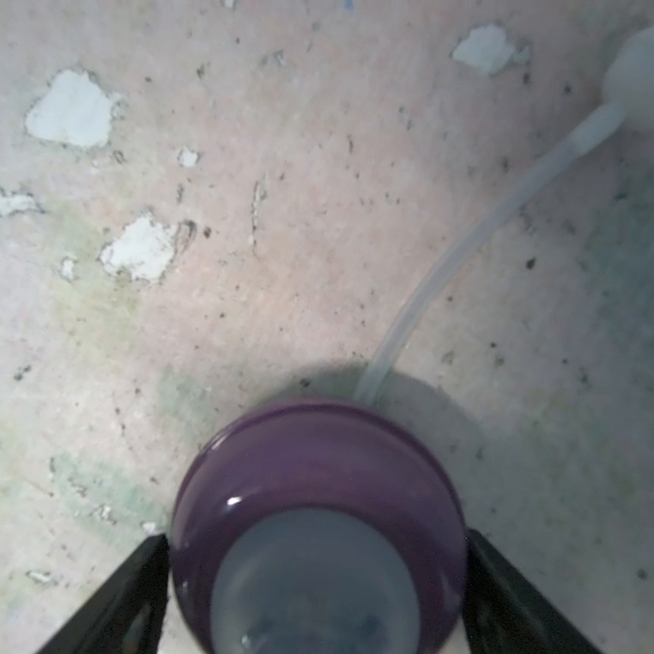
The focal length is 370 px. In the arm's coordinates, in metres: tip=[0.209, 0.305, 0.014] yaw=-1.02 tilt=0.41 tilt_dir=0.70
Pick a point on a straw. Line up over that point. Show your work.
Straw: at (470, 238)
Going straight down, the gripper lands at: (305, 545)
Error right in the image ≈ 0.039 m
Error up in the image ≈ 0.073 m
Image right, in the arm's axes = (cos(yaw), sin(yaw)) = (cos(-1.02), sin(-1.02)) = (0.523, -0.852)
Image up, in the arm's axes = (-sin(yaw), cos(yaw)) = (0.852, 0.523)
Move = error right × image right + error up × image up = 0.039 × (0.523, -0.852) + 0.073 × (0.852, 0.523) = (0.083, 0.005) m
Goal = tip + move = (0.209, 0.305) + (0.083, 0.005) = (0.292, 0.310) m
Length of the move = √(0.083² + 0.005²) = 0.083 m
Lined up before moving (within 0.02 m)? 0.083 ≥ 0.02, so no
